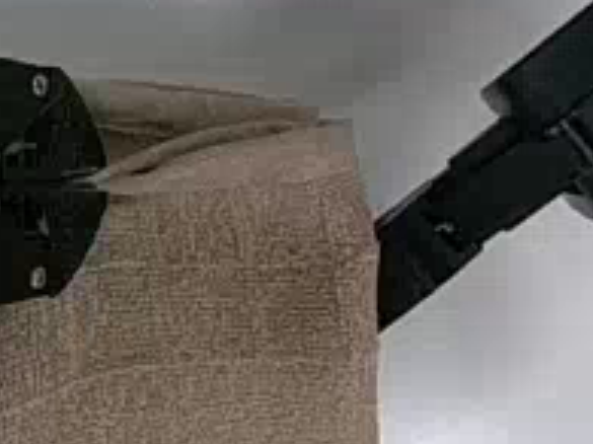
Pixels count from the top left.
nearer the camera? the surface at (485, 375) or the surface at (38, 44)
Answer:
The surface at (38, 44).
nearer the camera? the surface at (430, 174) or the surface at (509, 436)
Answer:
The surface at (430, 174).
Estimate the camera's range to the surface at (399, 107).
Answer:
Approx. 27.9 cm.
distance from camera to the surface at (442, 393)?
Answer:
Approx. 31.9 cm.
